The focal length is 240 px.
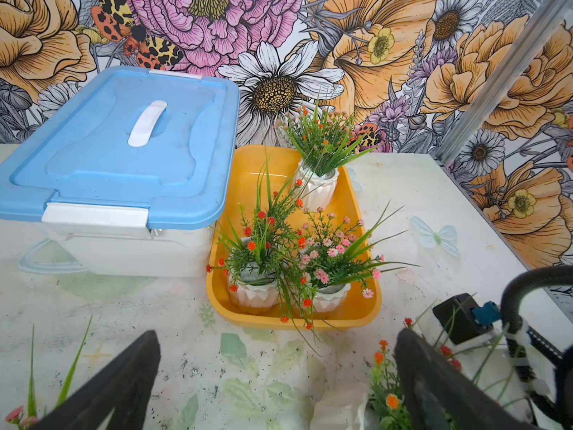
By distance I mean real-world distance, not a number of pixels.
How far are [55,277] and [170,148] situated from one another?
0.264 meters

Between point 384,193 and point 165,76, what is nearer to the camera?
point 165,76

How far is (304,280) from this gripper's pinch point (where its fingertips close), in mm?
171

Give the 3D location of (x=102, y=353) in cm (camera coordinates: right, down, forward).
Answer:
(-23.8, 16.8, 31.1)

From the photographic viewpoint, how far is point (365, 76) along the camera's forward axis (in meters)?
0.576

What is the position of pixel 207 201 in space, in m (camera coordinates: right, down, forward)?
(-0.087, -0.014, 0.261)

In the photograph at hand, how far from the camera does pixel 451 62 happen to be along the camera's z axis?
0.588 m

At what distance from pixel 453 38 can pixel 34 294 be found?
910 millimetres

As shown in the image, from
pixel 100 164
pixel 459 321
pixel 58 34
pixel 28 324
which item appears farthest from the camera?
pixel 58 34

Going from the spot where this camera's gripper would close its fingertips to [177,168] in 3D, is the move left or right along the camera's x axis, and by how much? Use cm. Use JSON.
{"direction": "left", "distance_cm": 13.1}

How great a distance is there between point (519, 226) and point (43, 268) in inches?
38.81

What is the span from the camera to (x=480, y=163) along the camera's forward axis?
69.8cm

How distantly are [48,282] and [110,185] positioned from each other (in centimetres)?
22.3

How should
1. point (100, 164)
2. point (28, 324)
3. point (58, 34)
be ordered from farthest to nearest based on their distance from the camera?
point (58, 34), point (28, 324), point (100, 164)

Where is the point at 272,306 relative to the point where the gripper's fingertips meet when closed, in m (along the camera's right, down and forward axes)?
(-0.018, 0.070, 0.238)

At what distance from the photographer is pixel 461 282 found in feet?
1.556

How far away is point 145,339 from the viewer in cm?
8.4

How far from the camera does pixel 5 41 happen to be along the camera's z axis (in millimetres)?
413

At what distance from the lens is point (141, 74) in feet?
1.373

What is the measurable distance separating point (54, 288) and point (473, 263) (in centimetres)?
74.2

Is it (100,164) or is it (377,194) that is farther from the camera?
(377,194)

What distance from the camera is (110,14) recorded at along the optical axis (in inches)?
16.40

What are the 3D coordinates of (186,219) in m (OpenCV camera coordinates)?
(-0.104, 0.004, 0.248)

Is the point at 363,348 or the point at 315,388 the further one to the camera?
the point at 363,348

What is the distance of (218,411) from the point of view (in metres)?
0.297

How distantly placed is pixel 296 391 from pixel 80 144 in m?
0.403

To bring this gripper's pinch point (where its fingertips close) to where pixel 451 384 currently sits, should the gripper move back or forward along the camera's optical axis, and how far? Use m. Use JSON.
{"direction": "back", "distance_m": 0.023}
